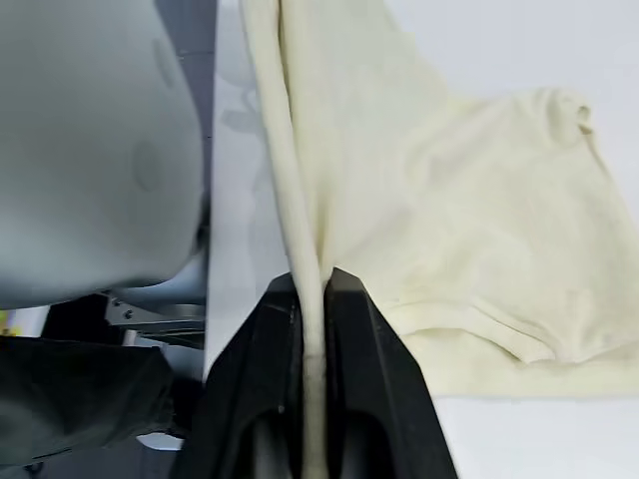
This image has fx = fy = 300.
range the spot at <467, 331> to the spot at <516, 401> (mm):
45
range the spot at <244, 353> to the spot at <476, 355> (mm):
166
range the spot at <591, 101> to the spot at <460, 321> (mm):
262
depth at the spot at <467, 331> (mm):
182
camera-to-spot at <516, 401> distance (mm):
173
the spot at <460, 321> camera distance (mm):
183
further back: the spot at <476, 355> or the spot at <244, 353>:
spot at <476, 355>
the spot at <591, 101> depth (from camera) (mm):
274
